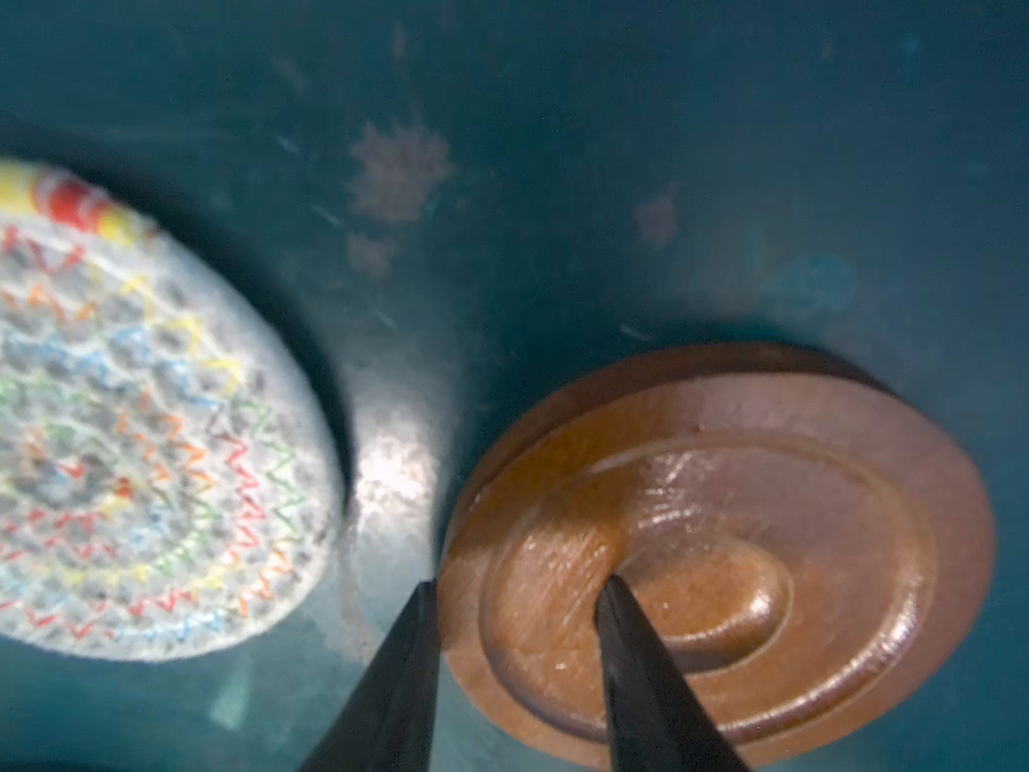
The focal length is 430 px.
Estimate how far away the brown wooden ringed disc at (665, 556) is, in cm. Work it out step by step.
True size ≈ 10.3 cm
Edge pixels: (441, 565), (995, 545)
Size in pixels = √((995 - 441)² + (565 - 545)²) = 554 px
Depth = focal length × true size / size in pixels = 430 × 10.3 / 554 = 8.0 cm
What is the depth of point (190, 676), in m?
0.119
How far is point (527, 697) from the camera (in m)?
0.101
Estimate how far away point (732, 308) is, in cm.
7.4
